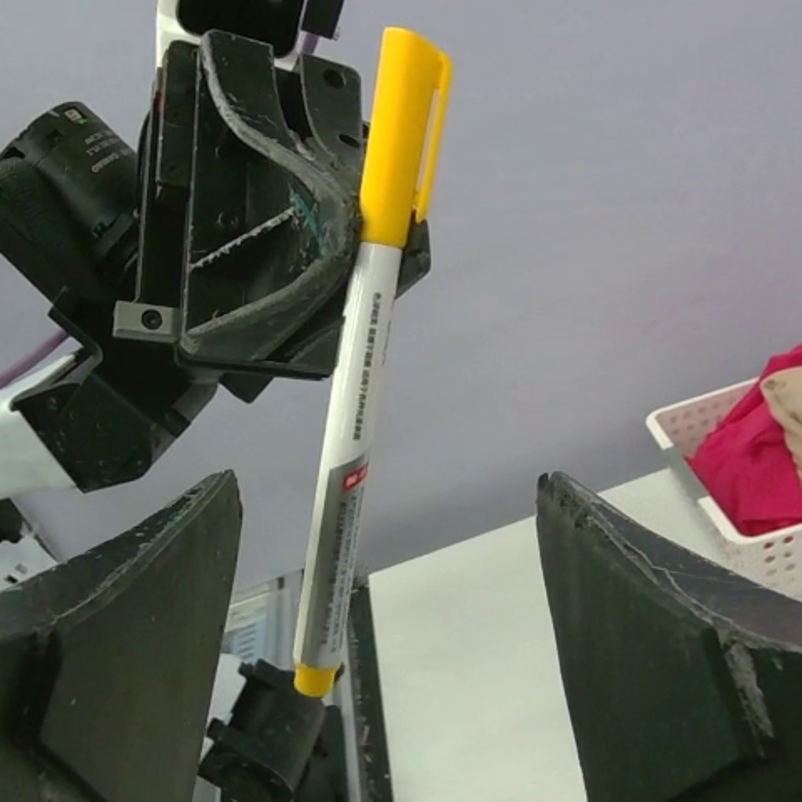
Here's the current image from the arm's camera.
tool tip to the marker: 8 centimeters
